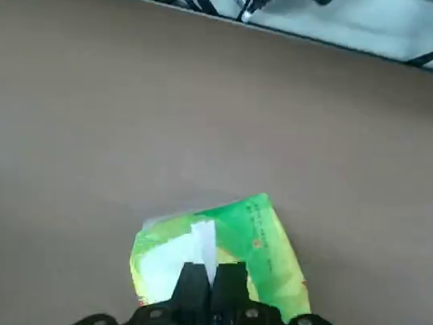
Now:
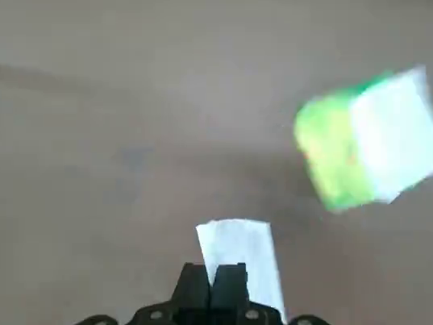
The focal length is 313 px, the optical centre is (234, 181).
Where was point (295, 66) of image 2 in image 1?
[160, 164]
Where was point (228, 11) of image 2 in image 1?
[80, 84]
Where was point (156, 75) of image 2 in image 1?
out of view
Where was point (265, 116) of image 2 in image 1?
[109, 230]
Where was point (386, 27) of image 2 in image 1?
[286, 127]
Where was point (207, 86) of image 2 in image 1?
[34, 178]
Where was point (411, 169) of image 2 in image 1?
out of view
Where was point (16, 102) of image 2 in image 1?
out of view
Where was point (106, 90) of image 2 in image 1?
out of view
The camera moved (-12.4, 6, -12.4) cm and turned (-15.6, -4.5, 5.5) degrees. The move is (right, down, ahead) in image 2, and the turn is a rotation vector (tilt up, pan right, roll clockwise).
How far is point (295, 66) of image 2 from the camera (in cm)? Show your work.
In image 1: (160, 164)
Lens distortion: small
With the camera's turn undone = (160, 164) rotated by (15.6, 4.5, -5.5) degrees = (177, 83)
Disparity in x = 177 − 295 = -118 px
Pixels from centre = 177 − 234 = -57 px
Depth = (focal length × move right − pixels from centre × move ahead) ÷ disparity = (313 × (-12.4) − (-57) × (-12.4)) ÷ (-118) = (-3881.2 − 706.8) ÷ (-118) = -4588 ÷ (-118) = 38.9 cm
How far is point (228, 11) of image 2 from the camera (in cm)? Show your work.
In image 1: (80, 84)
Lens distortion: small
With the camera's turn undone = (80, 84) rotated by (15.6, 4.5, -5.5) degrees = (79, 2)
Disparity in x = 79 − 228 = -149 px
Pixels from centre = 79 − 234 = -155 px
Depth = (focal length × move right − pixels from centre × move ahead) ÷ disparity = (313 × (-12.4) − (-155) × (-12.4)) ÷ (-149) = (-3881.2 − 1922) ÷ (-149) = -5803.2 ÷ (-149) = 38.9 cm
